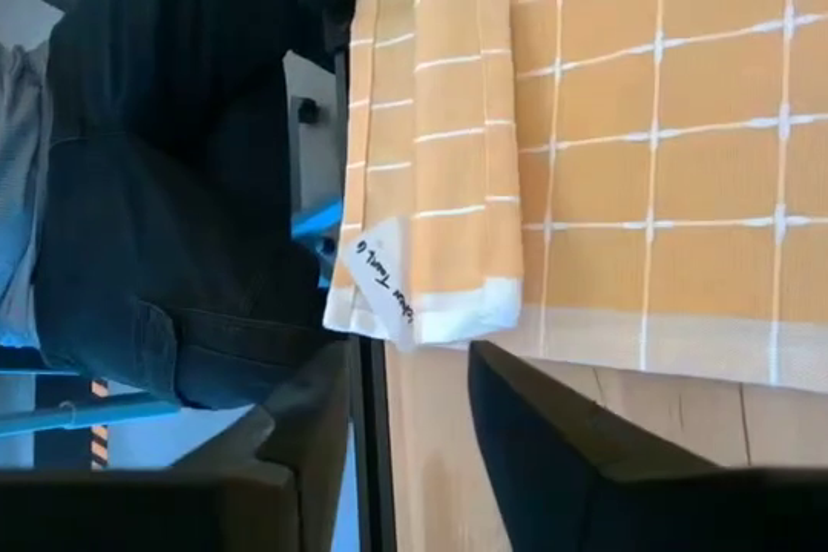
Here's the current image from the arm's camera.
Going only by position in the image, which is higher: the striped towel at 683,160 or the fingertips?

the striped towel at 683,160

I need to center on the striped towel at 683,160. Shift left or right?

right

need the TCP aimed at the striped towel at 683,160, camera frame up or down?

up

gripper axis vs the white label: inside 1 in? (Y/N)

Y

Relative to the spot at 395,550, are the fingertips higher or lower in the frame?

higher

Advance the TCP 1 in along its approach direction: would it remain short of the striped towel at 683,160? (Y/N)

Y

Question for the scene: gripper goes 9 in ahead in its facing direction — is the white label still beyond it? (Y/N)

N

